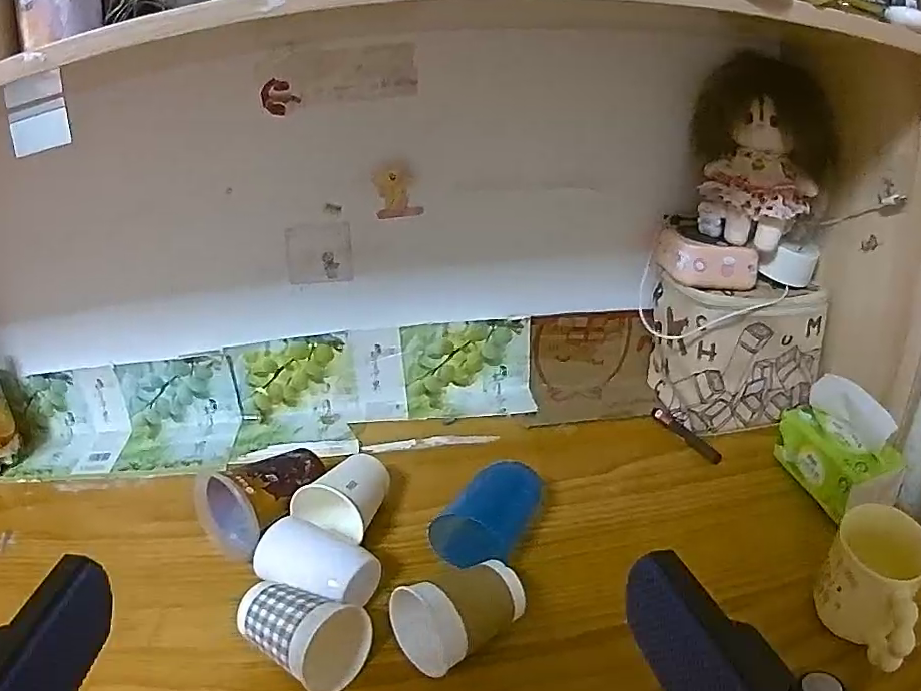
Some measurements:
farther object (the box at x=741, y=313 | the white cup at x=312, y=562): box
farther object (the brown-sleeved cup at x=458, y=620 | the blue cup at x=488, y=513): blue cup
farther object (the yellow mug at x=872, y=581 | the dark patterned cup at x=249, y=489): dark patterned cup
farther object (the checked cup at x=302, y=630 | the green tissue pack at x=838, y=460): green tissue pack
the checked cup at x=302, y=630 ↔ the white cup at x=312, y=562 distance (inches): 3
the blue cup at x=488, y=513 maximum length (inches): 4
